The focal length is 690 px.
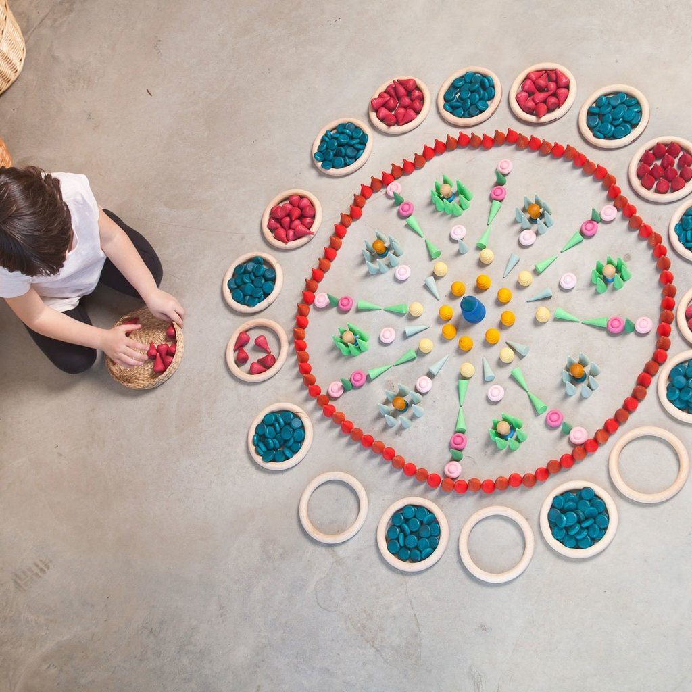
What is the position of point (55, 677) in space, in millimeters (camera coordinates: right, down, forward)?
(-626, 715, 1485)

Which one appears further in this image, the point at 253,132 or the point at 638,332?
the point at 253,132

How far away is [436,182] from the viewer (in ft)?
5.36

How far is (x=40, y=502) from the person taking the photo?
5.30 feet

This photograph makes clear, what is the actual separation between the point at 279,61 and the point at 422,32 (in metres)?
0.39

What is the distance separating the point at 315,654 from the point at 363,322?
28.2 inches

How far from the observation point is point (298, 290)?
1649 mm

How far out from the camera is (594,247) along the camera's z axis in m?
1.51

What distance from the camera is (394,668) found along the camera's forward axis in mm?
1361

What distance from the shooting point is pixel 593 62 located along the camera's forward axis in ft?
5.39

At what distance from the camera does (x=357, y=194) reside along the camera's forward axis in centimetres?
169

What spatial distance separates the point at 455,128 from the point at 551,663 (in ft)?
3.94

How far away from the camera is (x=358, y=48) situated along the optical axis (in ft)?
5.95

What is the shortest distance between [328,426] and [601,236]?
74 cm

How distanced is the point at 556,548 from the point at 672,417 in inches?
13.9

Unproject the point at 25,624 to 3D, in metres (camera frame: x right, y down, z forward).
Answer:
(-0.71, 0.62, 1.53)

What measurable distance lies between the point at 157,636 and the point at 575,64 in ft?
5.31

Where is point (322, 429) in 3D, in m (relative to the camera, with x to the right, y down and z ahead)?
(-0.05, 0.19, 1.53)

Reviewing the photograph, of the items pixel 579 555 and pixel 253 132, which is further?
pixel 253 132

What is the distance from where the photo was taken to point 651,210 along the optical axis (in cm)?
151
